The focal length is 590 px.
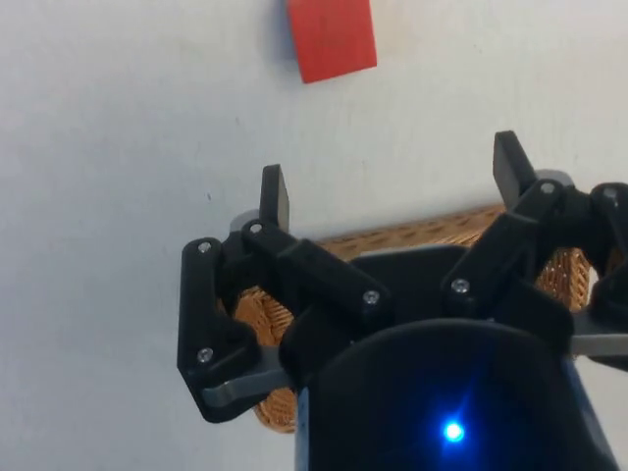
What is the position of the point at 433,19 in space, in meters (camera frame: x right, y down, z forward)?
(0.080, -0.156, 0.412)

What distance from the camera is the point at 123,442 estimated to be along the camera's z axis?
626mm

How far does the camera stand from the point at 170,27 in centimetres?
39.7

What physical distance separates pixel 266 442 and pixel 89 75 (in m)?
0.423

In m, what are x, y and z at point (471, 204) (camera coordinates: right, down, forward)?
(0.131, -0.035, 0.505)

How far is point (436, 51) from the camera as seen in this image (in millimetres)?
425

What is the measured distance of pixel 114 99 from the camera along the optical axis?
421mm

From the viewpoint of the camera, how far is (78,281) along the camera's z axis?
505 mm

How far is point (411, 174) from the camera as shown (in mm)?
481

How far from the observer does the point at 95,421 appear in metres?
0.603

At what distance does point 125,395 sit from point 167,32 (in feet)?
1.168

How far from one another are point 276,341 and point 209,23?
281 millimetres

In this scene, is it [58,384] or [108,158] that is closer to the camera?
[108,158]

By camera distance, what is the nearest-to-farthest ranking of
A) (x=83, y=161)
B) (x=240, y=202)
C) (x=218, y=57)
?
(x=218, y=57)
(x=83, y=161)
(x=240, y=202)

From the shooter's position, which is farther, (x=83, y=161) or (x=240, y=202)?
(x=240, y=202)

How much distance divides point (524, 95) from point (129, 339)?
0.394 meters

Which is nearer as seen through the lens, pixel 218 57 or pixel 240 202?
pixel 218 57

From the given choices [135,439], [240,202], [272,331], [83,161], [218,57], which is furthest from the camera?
[135,439]

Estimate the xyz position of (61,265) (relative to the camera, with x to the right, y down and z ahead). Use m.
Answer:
(-0.209, 0.016, 0.494)

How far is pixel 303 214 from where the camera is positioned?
0.492 metres

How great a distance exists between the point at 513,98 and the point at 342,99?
130 mm

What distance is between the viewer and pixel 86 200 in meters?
0.463

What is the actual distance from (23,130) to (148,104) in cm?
9.1
